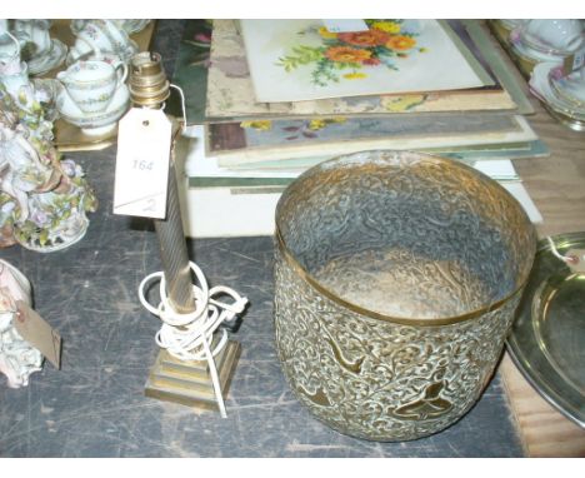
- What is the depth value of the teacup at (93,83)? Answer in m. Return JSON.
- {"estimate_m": 1.182}
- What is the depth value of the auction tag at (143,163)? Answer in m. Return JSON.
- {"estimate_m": 0.794}
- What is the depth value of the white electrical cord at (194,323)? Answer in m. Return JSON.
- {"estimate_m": 0.928}
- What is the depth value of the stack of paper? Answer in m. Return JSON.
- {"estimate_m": 1.141}
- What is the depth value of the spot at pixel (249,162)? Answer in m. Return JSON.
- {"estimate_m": 1.130}
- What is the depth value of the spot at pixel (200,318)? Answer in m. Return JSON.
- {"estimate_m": 0.928}
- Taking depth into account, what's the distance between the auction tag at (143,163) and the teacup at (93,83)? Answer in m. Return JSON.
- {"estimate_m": 0.429}
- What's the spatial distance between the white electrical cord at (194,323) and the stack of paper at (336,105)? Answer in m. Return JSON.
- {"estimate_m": 0.360}
